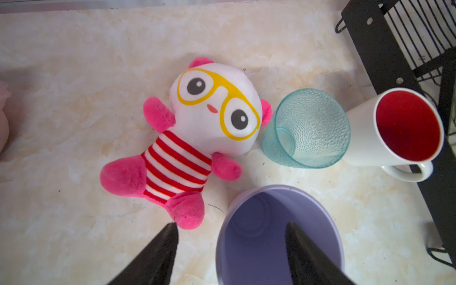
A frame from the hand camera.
Suppose the white red-lined mug gets bumped rightward in the photo. Does that move it toward the centre?
=> No.
A point one quarter of the way from the white red-lined mug toward the panda plush lies on which side of the white red-lined mug, right or left?
=> Left.
Which way would a fan aimed from the teal cup at the panda plush push the air, left or right as seen by the camera?
=> Left.
Which direction in the camera image, left or right, would you advise sending the gripper so it ends up nearer the teal cup?
=> Right.
